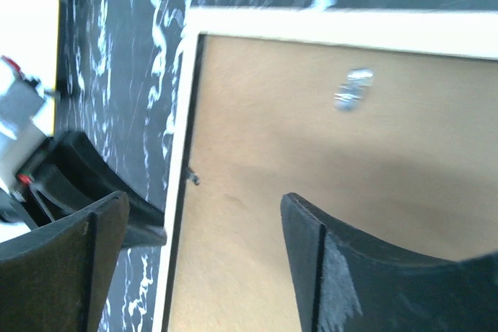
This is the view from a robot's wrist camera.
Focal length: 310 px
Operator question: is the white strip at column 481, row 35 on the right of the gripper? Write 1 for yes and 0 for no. 1
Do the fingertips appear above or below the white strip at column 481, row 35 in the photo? The fingertips appear below the white strip at column 481, row 35 in the photo.
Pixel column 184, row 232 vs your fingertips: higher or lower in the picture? Pixel column 184, row 232 is lower in the picture.
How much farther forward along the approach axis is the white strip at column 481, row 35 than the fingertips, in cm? Around 3.1 cm forward.
